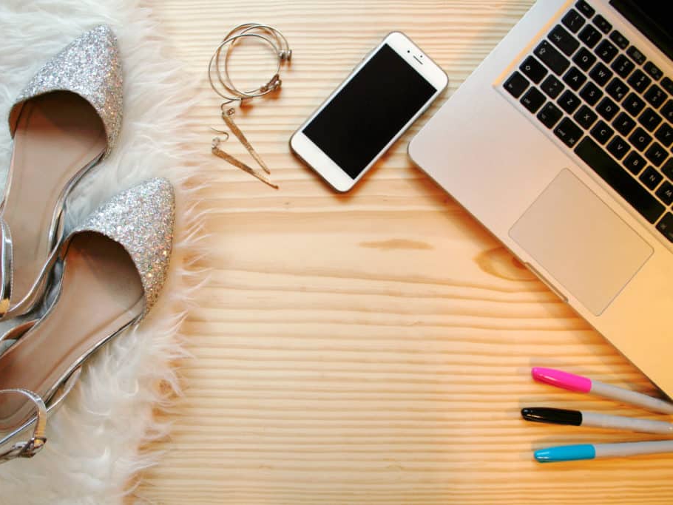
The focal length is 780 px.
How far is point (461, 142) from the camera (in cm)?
64.2
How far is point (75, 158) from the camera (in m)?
0.688
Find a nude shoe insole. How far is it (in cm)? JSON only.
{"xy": [40, 182], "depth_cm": 68.2}
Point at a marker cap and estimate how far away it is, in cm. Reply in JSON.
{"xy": [566, 453], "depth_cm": 63.4}
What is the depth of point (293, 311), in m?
0.653
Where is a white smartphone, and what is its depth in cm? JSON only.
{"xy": [367, 111], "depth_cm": 66.6}
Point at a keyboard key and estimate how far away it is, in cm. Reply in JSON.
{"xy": [619, 180], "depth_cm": 62.8}
